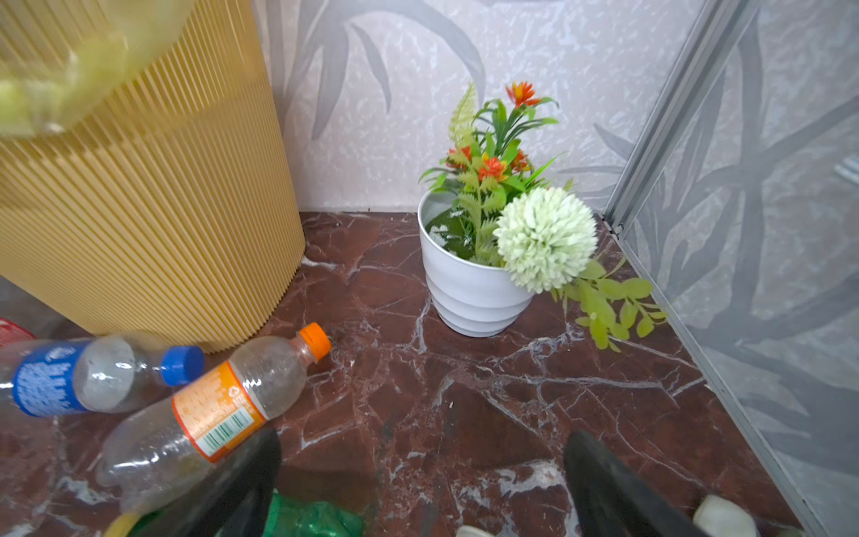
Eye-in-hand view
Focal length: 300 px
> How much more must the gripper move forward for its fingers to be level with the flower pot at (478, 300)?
15.4 cm
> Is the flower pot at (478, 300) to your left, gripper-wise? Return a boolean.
False
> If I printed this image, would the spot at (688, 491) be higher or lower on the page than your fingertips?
Lower
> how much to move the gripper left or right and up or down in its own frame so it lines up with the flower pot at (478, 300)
5.3 cm right, 4.8 cm down
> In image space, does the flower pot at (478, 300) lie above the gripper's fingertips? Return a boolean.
True
